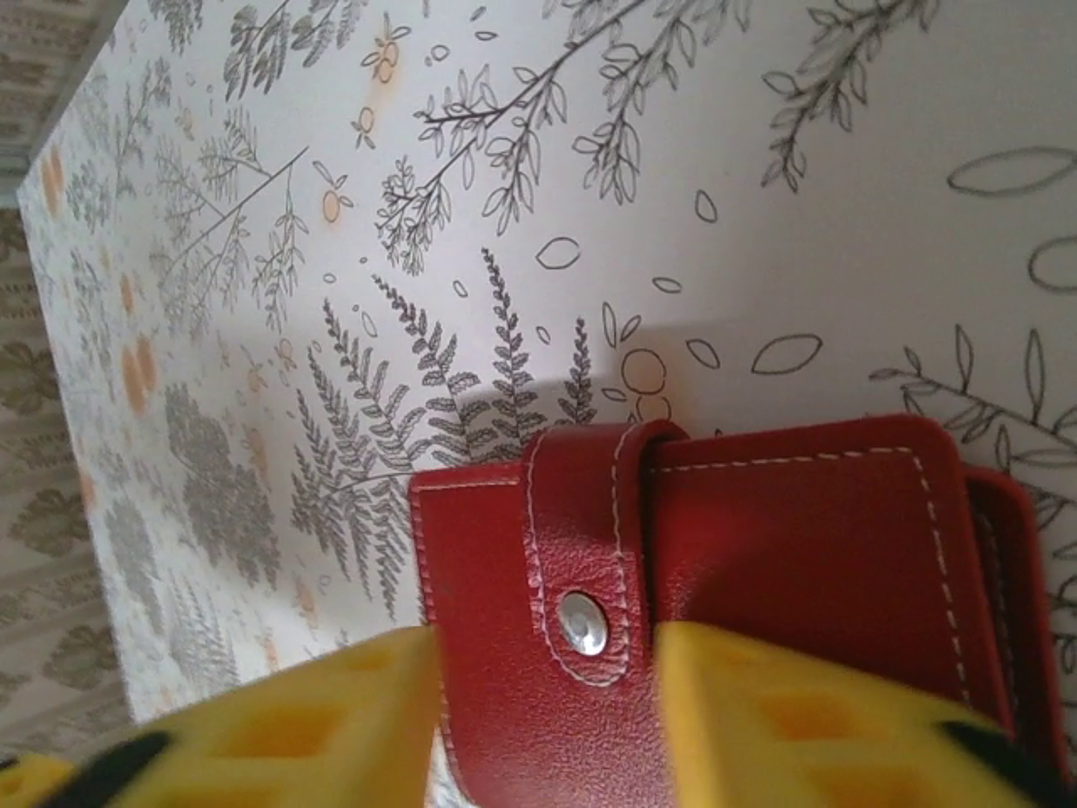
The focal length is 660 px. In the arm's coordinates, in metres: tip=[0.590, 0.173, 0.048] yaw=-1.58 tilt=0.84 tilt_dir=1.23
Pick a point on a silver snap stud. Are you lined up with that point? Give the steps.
Silver snap stud: pixel (581, 618)
Spot straight below the gripper: (597, 628)
Error right in the image ≈ -0.004 m
Error up in the image ≈ 0.000 m
Image right, in the arm's axes = (cos(yaw), sin(yaw)) = (cos(-1.58), sin(-1.58)) = (-0.009, -1.000)
Image up, in the arm's axes = (-sin(yaw), cos(yaw)) = (1.000, -0.009)
Move = error right · image right + error up · image up = -0.004 · (-0.009, -1.000) + 0.000 · (1.000, -0.009) = (0.000, 0.004) m
Target = tip + move = (0.590, 0.173) + (0.000, 0.004) = (0.590, 0.177) m
Length of the move = √(0.000² + 0.004²) = 0.004 m
Lined up (within 0.02 m)? 0.004 < 0.02, so yes
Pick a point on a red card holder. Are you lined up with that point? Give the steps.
Red card holder: pixel (835, 539)
Spot straight below the gripper: (597, 628)
Error right in the image ≈ 0.032 m
Error up in the image ≈ 0.021 m
Image right, in the arm's axes = (cos(yaw), sin(yaw)) = (cos(-1.58), sin(-1.58)) = (-0.009, -1.000)
Image up, in the arm's axes = (-sin(yaw), cos(yaw)) = (1.000, -0.009)
Move = error right · image right + error up · image up = 0.032 · (-0.009, -1.000) + 0.021 · (1.000, -0.009) = (0.021, -0.032) m
Target = tip + move = (0.590, 0.173) + (0.021, -0.032) = (0.611, 0.141) m
Length of the move = √(0.021² + (-0.032)²) = 0.038 m
Lined up (within 0.02 m)? 0.038 ≥ 0.02, so no
